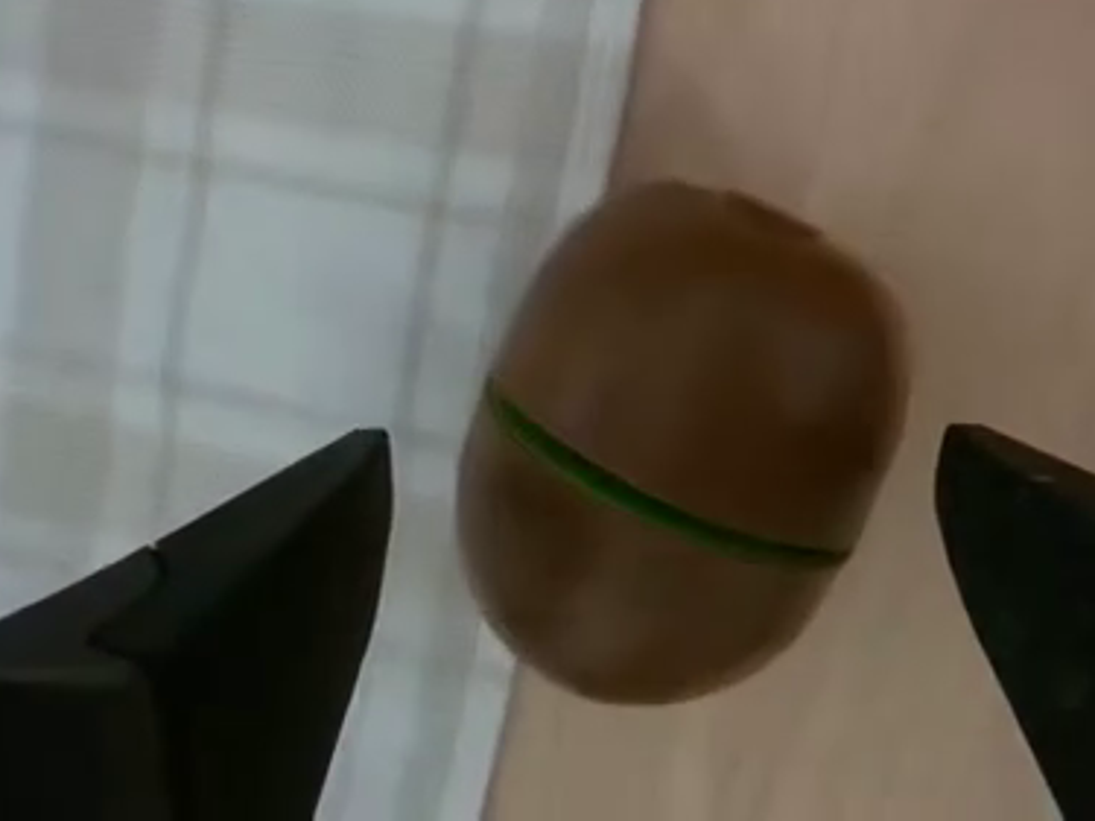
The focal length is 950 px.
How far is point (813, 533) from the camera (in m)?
0.100
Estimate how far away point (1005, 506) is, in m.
0.081
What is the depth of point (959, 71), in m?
0.128
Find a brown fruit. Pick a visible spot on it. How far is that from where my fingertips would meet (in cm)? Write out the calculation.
Where the fingertips would meet: pixel (642, 470), depth ≈ 11.0 cm
Brown fruit: pixel (693, 407), depth ≈ 9.6 cm
Ahead = object depth - fingertip depth = 9.6 - 11.0 = -1.4 cm
Right of the fingertips ≈ 0.4 cm
Down from the fingertips ≈ -0.9 cm
Distance = √(ahead² + right² + down²) = √((-1.4)² + 0.4² + (-0.9)²) = 1.7 cm
